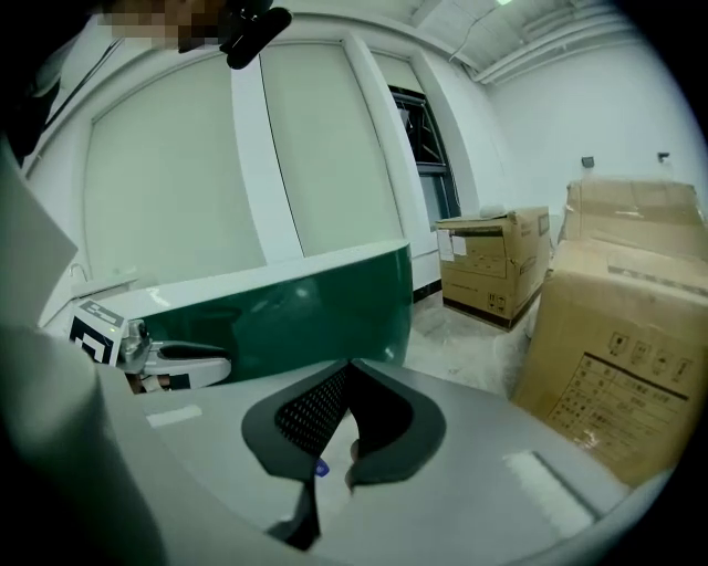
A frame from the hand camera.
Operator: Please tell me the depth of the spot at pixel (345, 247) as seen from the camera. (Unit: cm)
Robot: 111.8 cm
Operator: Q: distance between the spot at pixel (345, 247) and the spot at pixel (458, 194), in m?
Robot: 1.306 m
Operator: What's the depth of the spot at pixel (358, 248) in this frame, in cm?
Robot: 85.6 cm
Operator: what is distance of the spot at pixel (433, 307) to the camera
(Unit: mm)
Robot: 1032 mm
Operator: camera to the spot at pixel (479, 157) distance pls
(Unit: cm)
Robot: 119.6 cm
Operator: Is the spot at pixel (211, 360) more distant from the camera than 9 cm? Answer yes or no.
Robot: yes
